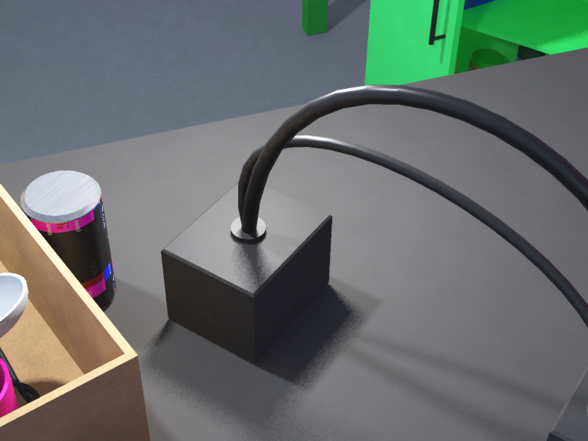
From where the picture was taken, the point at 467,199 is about 0.70 m away.
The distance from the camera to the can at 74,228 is 0.79 m.
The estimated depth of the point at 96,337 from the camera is 0.73 m.
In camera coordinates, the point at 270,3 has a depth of 3.11 m.
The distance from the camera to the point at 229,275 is 0.78 m.
